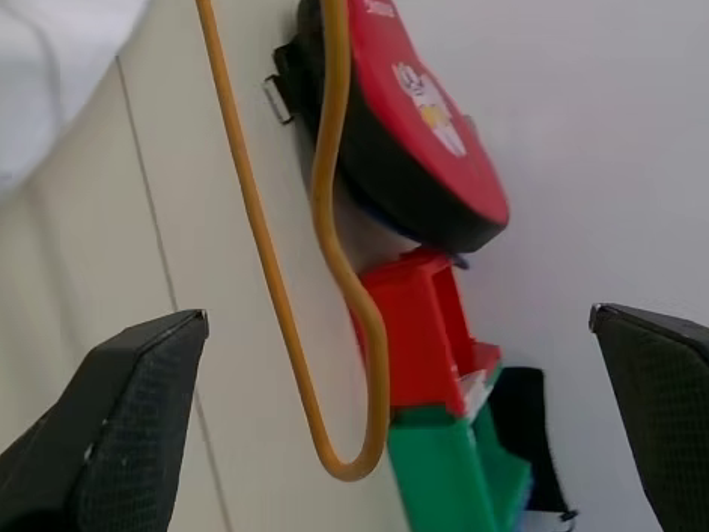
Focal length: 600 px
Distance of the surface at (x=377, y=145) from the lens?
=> The surface at (x=377, y=145) sits about 407 millimeters away.
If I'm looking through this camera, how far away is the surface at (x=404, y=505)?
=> Looks like 517 millimeters.
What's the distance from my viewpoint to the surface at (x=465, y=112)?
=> Roughly 629 millimeters.
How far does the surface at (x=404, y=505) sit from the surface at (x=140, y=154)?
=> They're about 375 millimeters apart.
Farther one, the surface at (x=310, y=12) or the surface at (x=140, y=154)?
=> the surface at (x=310, y=12)
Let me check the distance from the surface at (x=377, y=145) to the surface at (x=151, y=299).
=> Estimated: 190 millimeters.
